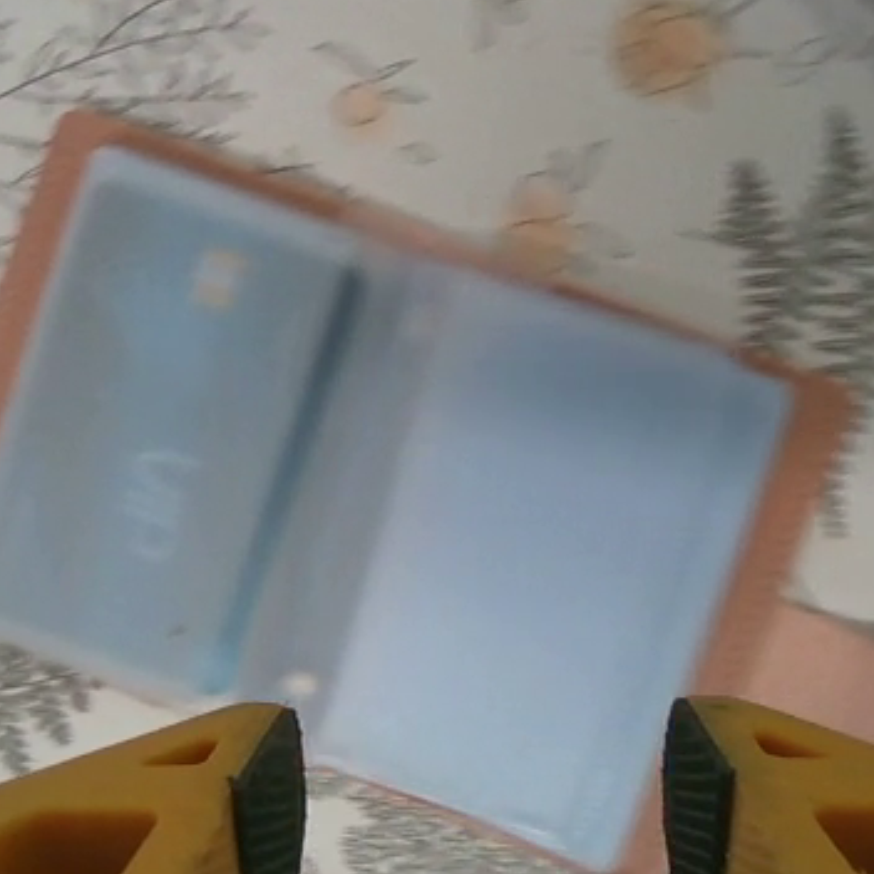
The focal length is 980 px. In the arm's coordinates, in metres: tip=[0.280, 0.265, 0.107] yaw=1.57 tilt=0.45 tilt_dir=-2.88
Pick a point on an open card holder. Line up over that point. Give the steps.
Open card holder: at (527, 572)
Going straight down, the gripper lands at: (542, 565)
Offset right in the image ~ -0.003 m
Offset up in the image ~ -0.001 m
Image right, in the arm's axes = (cos(yaw), sin(yaw)) = (cos(1.57), sin(1.57)) = (0.001, 1.000)
Image up, in the arm's axes = (-sin(yaw), cos(yaw)) = (-1.000, 0.001)
Move = offset right * image right + offset up * image up = -0.003 * (0.001, 1.000) + (-0.001) * (-1.000, 0.001) = (0.001, -0.003) m
Target = tip + move = (0.280, 0.265) + (0.001, -0.003) = (0.281, 0.262) m
Distance to move = sqrt(0.001**2 + (-0.003)**2) = 0.003 m
Lined up before the move (within 0.02 m)? 0.003 < 0.02, so yes
